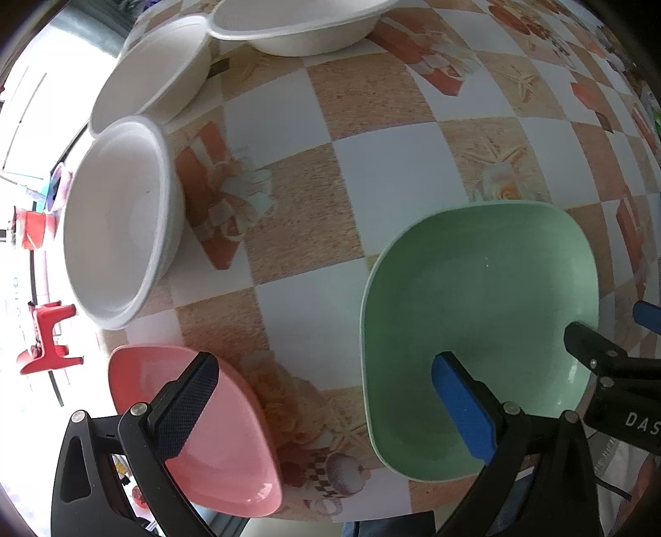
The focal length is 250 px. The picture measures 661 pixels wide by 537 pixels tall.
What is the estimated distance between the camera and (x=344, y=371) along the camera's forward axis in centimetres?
14.8

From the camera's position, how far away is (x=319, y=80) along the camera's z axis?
5.61 inches

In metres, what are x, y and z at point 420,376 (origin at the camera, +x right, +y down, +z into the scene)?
(0.054, 0.054, 0.133)

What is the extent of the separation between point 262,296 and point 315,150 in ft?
0.321

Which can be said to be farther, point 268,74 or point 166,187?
point 268,74

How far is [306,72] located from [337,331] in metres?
0.189

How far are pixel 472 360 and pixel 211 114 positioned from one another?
0.262m

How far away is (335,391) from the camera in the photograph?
5.92 inches

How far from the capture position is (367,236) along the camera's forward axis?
141 mm

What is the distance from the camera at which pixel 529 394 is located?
0.118 m

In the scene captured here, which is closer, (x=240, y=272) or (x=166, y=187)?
(x=166, y=187)

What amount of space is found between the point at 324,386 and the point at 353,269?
0.246 ft

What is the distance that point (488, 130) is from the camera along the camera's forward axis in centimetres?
11.9

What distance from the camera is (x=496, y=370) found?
4.88 inches

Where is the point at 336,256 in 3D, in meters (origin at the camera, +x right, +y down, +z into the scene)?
(0.006, -0.015, 0.146)

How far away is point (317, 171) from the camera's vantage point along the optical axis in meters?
0.146
